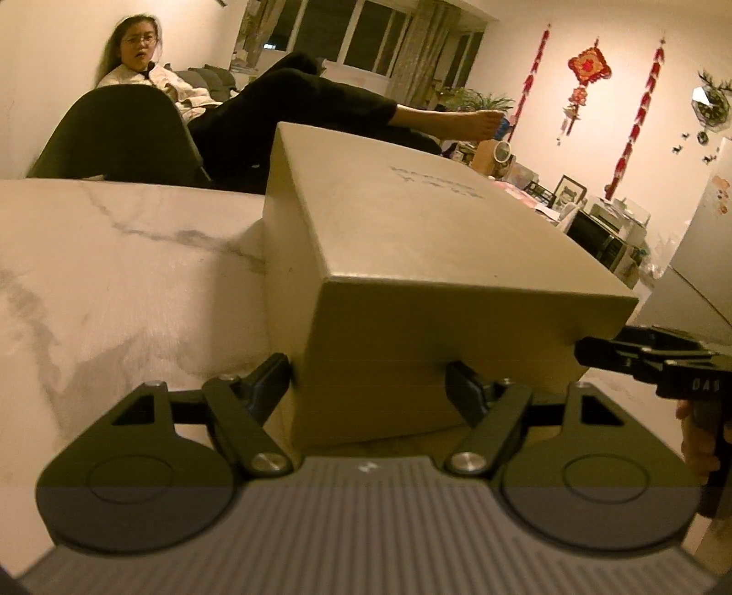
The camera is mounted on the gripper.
Who's farther from the camera here, pixel (605, 159) or pixel (106, 103)? Reply in plain English. Pixel (605, 159) is further away.
Who's farther from the camera here, pixel (531, 344) or pixel (476, 269)? Reply in plain English. Pixel (531, 344) is further away.
Who's farther from the camera here, pixel (306, 378) or pixel (426, 74)? Reply in plain English. Pixel (426, 74) is further away.
I need the actual distance from pixel (306, 378) to pixel (531, 344), not the on-screen one. Give it in inches. Reply in plain English. Approximately 4.3 in.
What's the depth to pixel (659, 268)? Give it in inches. Reply in plain English. Maybe 61.0 in.
I'm wondering how far pixel (476, 269) is from pixel (659, 268). Give it in inches. Reply in plain English. The distance is about 89.0 in.
